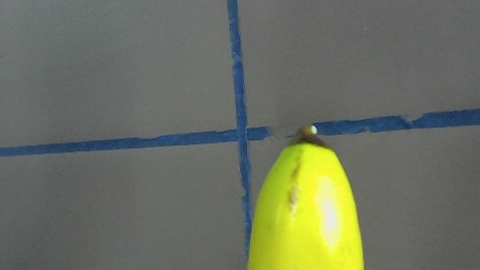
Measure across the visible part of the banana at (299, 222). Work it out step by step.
Real size ≈ 3.2 cm
Endpoints: (254, 222), (358, 222)
Apparent size = 358 − 254 = 104 px
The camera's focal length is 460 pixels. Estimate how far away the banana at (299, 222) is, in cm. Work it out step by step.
Distance = focal length × real size / apparent size = 460 × 3.2 / 104 = 14.2 cm
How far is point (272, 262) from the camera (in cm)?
13.5
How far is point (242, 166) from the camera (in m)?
0.365
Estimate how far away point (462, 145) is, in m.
0.288
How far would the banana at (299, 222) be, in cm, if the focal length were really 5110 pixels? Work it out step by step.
Distance = focal length × real size / apparent size = 5110 × 3.2 / 104 = 157.2 cm
